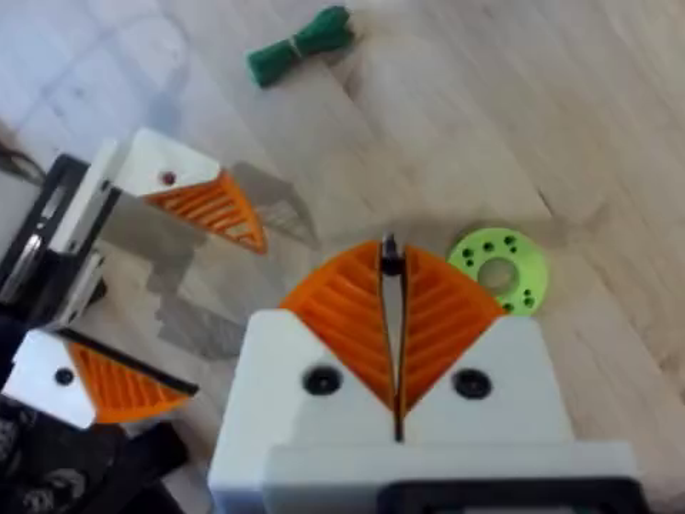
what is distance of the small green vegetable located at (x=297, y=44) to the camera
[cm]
46.6 cm.
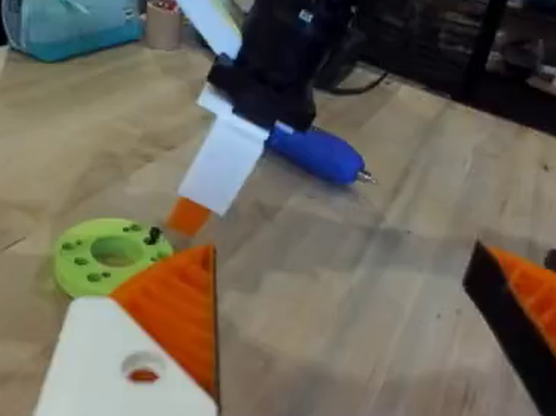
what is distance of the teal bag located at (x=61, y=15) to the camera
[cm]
72.3 cm.
